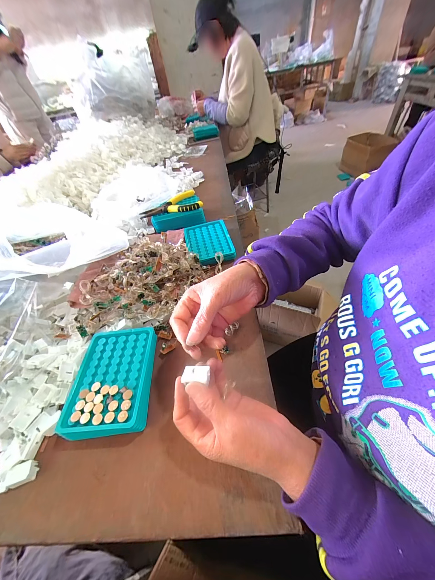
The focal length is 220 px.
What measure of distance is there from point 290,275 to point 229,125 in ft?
5.036

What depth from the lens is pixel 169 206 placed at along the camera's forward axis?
1.762ft

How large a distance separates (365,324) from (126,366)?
296 millimetres

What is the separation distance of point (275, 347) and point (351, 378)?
34.20 inches

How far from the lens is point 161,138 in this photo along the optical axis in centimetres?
111.3

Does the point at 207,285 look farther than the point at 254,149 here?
No

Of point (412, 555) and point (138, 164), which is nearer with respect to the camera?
point (412, 555)

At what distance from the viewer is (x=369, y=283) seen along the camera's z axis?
0.236 m

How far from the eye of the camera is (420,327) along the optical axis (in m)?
0.181

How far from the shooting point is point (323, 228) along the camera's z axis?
12.82 inches

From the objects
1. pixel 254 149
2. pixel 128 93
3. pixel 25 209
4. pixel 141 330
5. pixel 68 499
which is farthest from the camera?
pixel 254 149

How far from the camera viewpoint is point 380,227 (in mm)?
226

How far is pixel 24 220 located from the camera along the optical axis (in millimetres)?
589

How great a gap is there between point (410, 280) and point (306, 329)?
0.770 metres

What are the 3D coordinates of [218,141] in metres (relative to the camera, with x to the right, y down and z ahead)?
(0.006, -0.765, 1.128)

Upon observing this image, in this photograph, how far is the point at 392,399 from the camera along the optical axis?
183mm

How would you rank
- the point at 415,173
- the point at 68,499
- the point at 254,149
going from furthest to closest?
1. the point at 254,149
2. the point at 68,499
3. the point at 415,173

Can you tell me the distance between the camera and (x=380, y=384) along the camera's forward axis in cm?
20.2

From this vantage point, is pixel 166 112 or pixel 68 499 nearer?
pixel 68 499

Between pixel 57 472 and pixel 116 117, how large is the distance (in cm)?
135.5

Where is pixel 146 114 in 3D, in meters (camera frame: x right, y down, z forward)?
(-0.370, -0.913, 1.139)

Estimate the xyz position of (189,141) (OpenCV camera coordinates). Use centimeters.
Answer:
(-15.5, -80.9, 119.2)

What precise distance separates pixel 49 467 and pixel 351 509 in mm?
312
